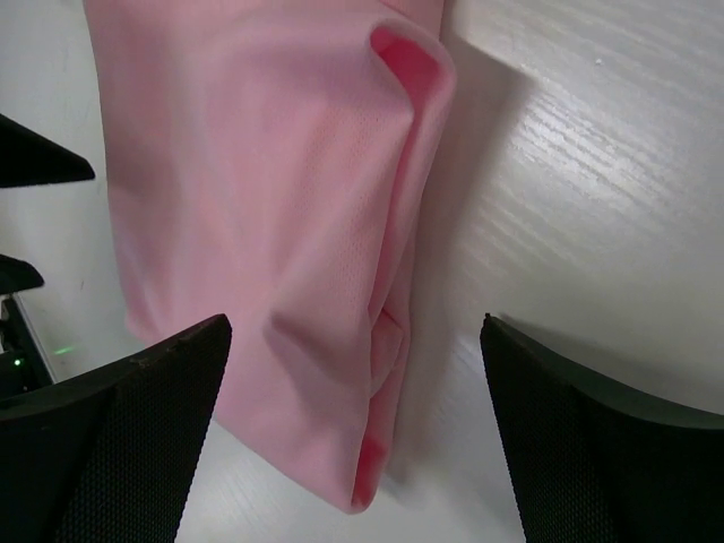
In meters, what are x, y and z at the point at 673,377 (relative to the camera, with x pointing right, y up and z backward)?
(0.080, -0.029, -0.117)

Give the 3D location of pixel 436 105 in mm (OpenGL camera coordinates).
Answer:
(18, 45, -121)

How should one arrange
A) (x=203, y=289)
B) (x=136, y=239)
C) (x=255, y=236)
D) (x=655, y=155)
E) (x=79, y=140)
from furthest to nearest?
1. (x=79, y=140)
2. (x=136, y=239)
3. (x=203, y=289)
4. (x=255, y=236)
5. (x=655, y=155)

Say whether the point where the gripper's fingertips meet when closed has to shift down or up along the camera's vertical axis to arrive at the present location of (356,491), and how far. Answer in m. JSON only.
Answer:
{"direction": "down", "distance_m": 0.068}

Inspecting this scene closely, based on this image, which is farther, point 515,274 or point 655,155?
point 515,274

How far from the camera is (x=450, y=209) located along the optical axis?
15.2cm

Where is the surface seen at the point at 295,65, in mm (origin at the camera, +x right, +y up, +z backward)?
(-23, 62, -134)

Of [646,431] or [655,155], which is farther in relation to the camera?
[655,155]

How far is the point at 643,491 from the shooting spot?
62 mm

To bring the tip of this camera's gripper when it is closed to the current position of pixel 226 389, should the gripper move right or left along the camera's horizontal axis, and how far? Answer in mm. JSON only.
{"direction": "left", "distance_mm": 56}

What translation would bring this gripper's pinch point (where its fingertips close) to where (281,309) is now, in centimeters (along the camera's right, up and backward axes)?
(-2.6, 0.5, -0.8)

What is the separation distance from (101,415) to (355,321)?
0.247ft

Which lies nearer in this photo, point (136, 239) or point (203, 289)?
point (203, 289)

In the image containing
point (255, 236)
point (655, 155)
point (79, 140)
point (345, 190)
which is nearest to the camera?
point (655, 155)

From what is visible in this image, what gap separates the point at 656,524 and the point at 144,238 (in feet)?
0.770

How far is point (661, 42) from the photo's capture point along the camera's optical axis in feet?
0.357

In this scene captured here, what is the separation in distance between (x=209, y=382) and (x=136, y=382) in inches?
1.64

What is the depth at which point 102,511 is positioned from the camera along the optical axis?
8.1cm

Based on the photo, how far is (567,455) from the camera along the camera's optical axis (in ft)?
0.279

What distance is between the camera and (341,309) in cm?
14.2

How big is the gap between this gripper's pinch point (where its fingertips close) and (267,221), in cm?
4.9

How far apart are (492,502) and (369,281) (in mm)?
93

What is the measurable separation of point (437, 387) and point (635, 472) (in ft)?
0.342

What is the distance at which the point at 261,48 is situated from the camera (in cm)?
14.0

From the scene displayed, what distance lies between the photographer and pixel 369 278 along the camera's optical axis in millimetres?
137

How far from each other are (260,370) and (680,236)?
0.469ft

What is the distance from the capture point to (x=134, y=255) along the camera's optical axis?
0.775ft
